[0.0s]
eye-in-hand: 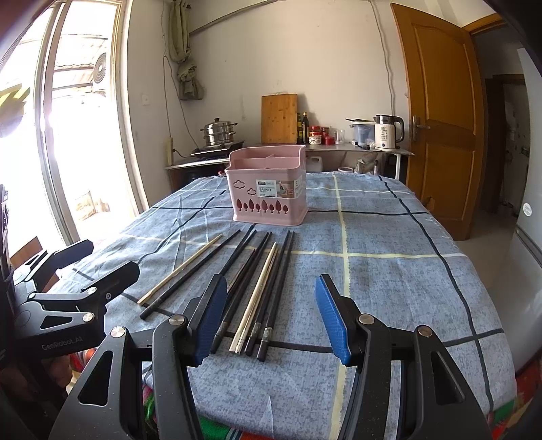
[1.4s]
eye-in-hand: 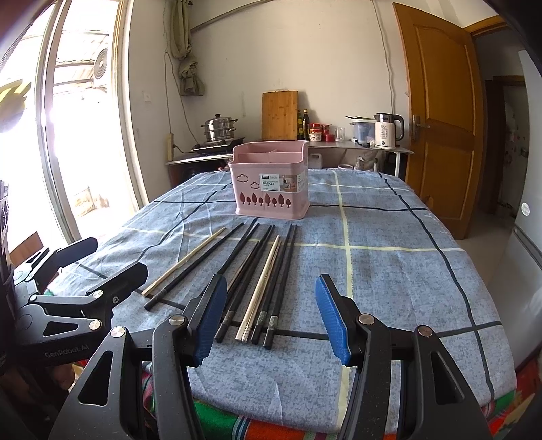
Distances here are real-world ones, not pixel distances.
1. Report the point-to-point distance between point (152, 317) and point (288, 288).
17 cm
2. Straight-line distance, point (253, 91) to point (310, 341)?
189 cm
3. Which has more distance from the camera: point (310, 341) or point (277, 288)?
point (277, 288)
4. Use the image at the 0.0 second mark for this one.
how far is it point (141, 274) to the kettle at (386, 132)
139 cm
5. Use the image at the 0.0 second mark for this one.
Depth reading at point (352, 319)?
8 cm
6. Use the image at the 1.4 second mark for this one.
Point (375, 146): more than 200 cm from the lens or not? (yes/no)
no
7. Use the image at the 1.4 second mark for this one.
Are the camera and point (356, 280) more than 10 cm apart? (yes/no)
yes
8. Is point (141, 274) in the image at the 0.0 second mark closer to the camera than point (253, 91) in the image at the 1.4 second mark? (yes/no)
yes
